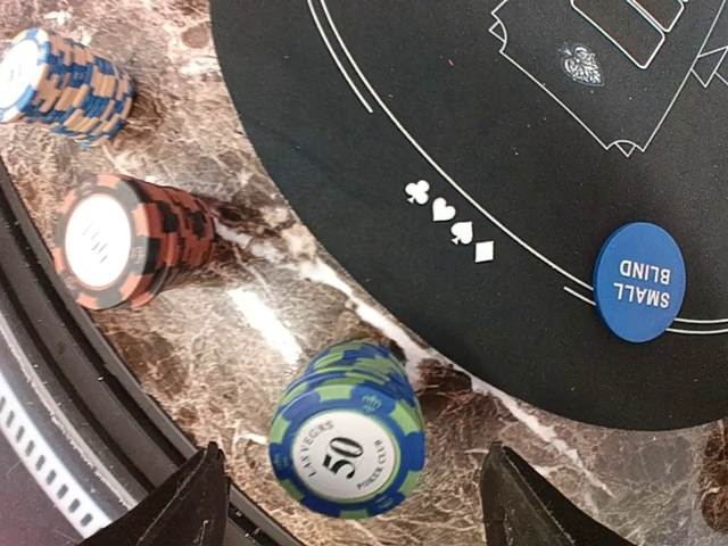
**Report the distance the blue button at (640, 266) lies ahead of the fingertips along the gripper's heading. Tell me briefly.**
Around 0.053 meters forward.

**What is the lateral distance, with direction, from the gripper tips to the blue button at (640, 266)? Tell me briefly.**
0.114 meters to the right, approximately.

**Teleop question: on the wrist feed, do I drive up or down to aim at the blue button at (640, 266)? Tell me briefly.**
That's a move up.

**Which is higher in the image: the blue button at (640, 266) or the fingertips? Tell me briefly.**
The blue button at (640, 266) is higher in the image.

